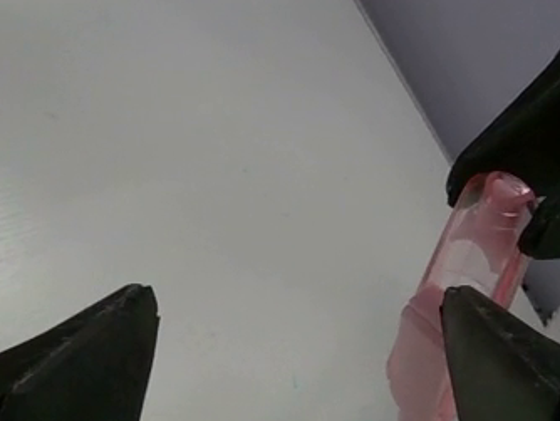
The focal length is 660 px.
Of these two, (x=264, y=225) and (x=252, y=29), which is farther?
(x=252, y=29)

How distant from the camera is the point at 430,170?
67.1 cm

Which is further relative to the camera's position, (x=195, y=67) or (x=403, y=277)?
(x=403, y=277)

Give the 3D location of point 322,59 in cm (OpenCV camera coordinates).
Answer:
(4.1, -14.1, 61.6)

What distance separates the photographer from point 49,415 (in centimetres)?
9.3

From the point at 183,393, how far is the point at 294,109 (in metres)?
0.273

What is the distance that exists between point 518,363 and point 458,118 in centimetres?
69.2

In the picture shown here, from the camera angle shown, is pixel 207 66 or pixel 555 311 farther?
pixel 555 311

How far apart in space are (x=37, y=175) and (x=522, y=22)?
0.534m

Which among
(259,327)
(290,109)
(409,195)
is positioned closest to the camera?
(259,327)

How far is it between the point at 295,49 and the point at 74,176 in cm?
28.3

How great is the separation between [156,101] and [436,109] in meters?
0.417

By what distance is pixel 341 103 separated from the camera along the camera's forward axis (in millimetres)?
607

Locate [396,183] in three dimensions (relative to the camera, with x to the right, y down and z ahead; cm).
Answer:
(11.0, -2.5, 61.2)

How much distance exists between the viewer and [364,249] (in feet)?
1.747

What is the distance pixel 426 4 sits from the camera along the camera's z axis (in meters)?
0.734

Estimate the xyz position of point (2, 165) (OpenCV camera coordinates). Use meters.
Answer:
(-0.142, -0.023, 0.346)

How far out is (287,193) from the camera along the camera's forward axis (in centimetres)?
49.4

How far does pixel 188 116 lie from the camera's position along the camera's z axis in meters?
0.457

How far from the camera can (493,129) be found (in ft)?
0.547

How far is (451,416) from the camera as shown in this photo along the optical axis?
0.194 m

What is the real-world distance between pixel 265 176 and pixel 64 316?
0.197 m

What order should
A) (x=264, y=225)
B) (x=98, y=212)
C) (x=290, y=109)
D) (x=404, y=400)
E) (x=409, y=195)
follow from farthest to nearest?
(x=409, y=195), (x=290, y=109), (x=264, y=225), (x=98, y=212), (x=404, y=400)
